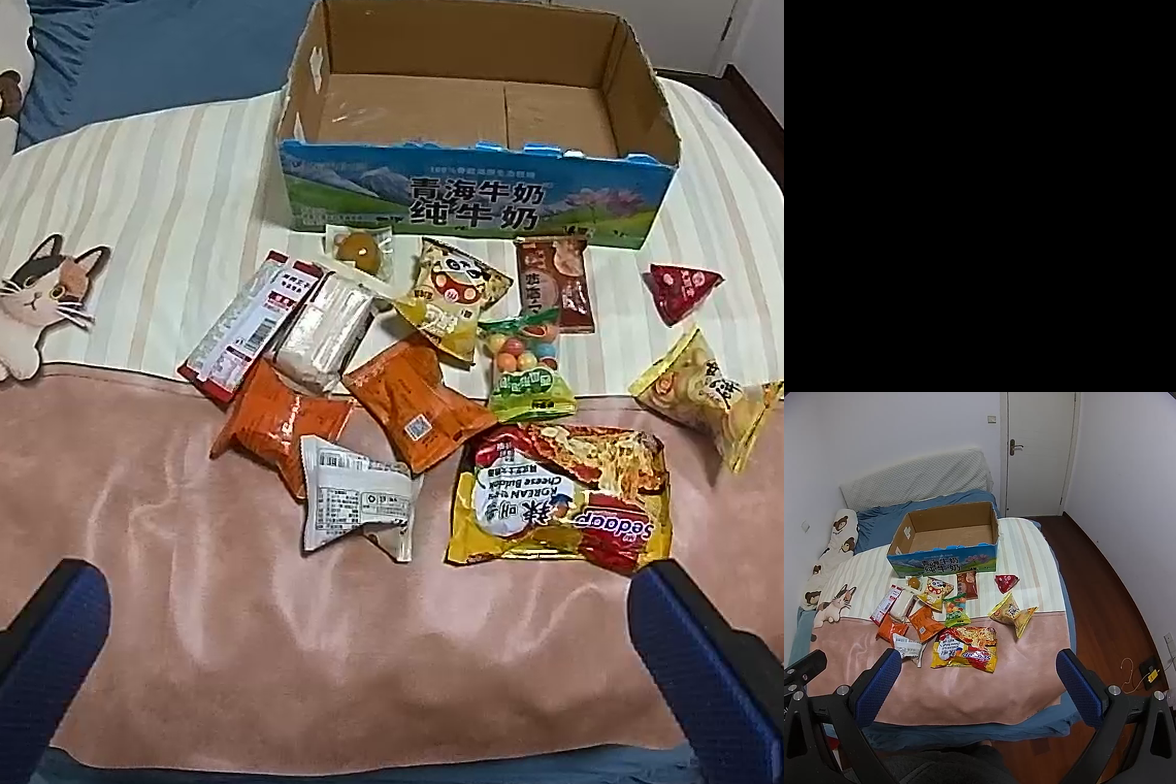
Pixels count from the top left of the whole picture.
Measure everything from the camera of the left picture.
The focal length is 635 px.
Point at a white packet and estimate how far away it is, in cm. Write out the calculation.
Pixel: (354, 502)
Edge pixels: (305, 495), (415, 505)
Size in the image = sqrt((415 - 305)^2 + (505 - 495)^2) = 110 px
Actual size ≈ 7.6 cm
Depth = focal length * actual size / size in the image = 635 * 7.6 / 110 = 43.9 cm
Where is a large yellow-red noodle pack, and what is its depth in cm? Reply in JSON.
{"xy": [562, 511], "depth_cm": 40.8}
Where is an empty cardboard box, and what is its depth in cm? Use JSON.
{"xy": [479, 167], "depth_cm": 45.6}
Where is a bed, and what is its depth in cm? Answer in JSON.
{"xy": [195, 607], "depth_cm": 41.1}
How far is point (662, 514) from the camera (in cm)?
41.4
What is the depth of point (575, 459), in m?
0.427
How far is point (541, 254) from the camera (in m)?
0.513
